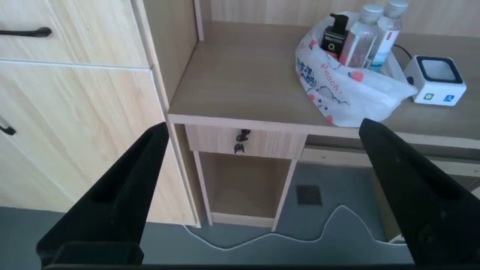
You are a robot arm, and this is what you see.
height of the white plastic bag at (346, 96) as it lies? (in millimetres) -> around 95 mm
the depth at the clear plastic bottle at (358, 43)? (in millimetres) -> around 483 mm
